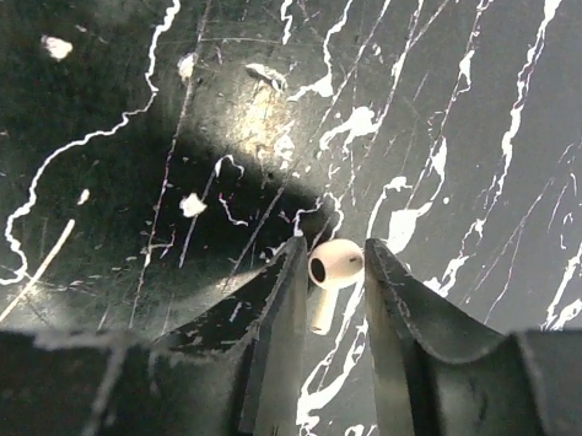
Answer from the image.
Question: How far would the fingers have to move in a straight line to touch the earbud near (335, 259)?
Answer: 0.6 centimeters

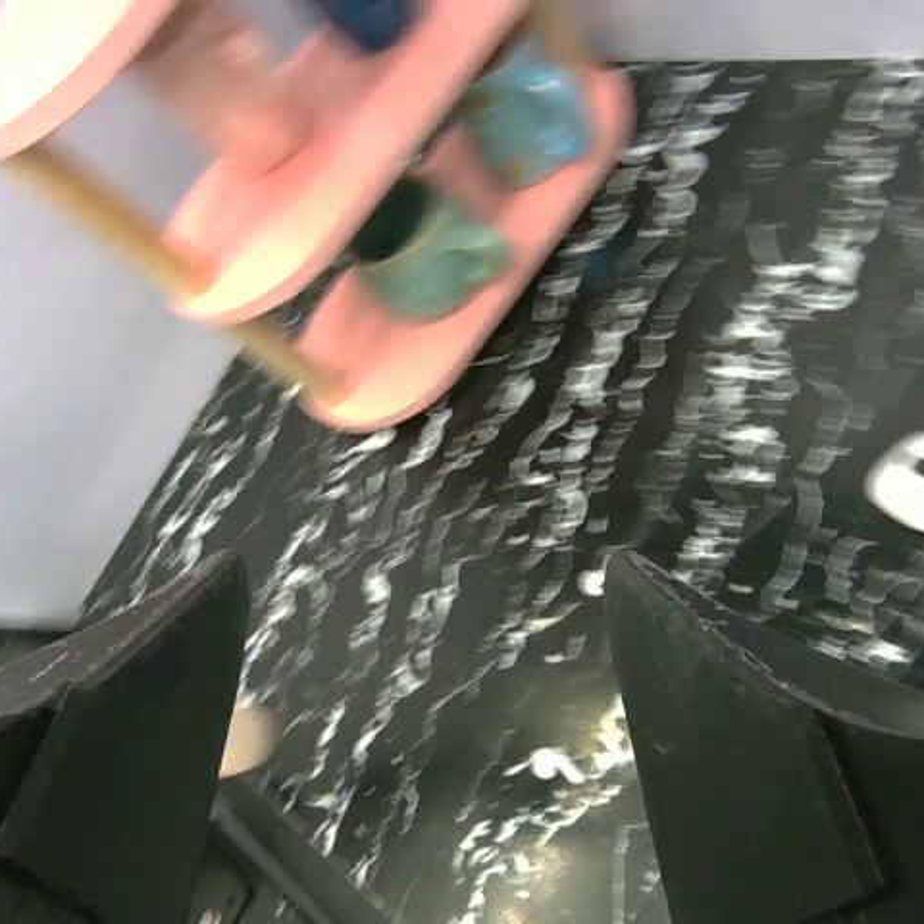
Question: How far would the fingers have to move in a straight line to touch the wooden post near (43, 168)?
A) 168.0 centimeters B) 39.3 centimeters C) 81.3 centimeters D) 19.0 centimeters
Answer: B

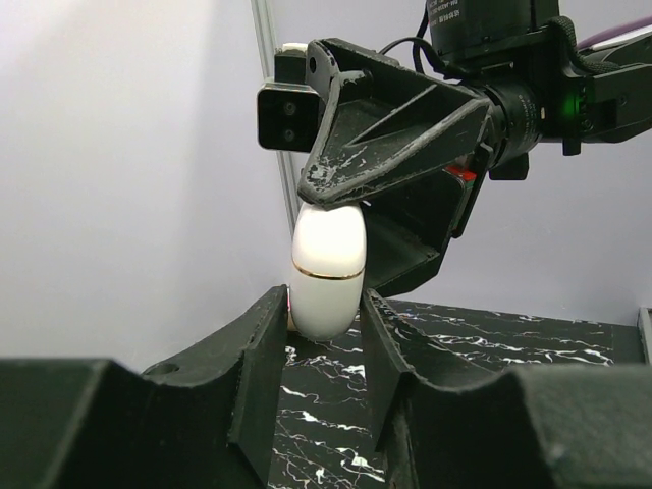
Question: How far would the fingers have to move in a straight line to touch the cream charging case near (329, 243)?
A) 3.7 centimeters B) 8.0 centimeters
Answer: A

